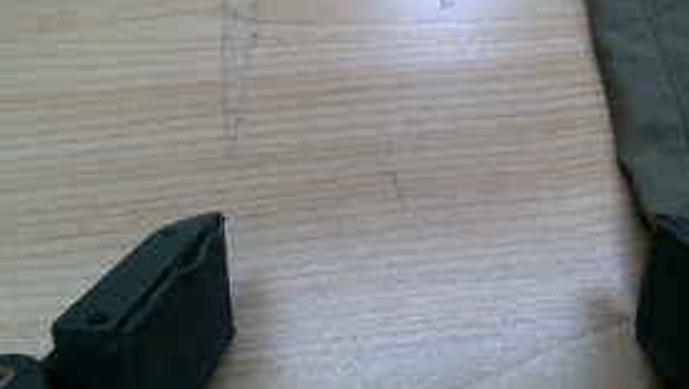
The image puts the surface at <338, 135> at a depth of 12.6 centimeters.
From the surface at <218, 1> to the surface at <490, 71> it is 7.6 centimeters.
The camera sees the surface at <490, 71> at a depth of 13.4 centimeters.
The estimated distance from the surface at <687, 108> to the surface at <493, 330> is 7.2 centimeters.
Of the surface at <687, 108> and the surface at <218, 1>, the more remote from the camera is the surface at <218, 1>.
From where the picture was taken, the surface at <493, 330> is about 10.0 centimeters away.
